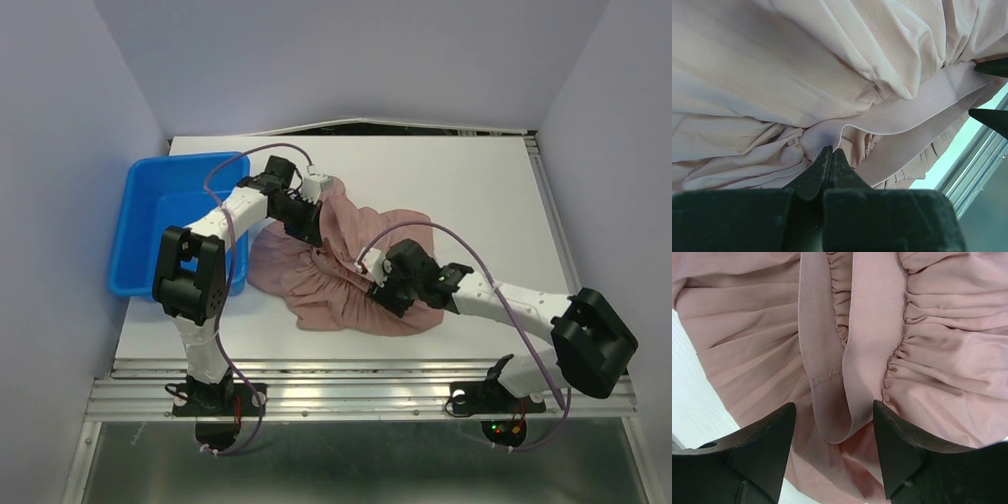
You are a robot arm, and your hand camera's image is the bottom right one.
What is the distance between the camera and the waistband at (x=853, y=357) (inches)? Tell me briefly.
Measured from the camera, the waistband at (x=853, y=357) is 5.0 in away.
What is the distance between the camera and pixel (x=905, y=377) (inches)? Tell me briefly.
Measured from the camera, pixel (x=905, y=377) is 5.7 in away.
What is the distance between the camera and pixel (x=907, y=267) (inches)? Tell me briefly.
Measured from the camera, pixel (x=907, y=267) is 4.6 in away.
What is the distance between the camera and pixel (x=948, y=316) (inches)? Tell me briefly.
Measured from the camera, pixel (x=948, y=316) is 5.0 in away.
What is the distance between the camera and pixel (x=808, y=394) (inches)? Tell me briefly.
Measured from the camera, pixel (x=808, y=394) is 6.1 in away.
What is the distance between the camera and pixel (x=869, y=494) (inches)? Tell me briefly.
Measured from the camera, pixel (x=869, y=494) is 6.2 in away.
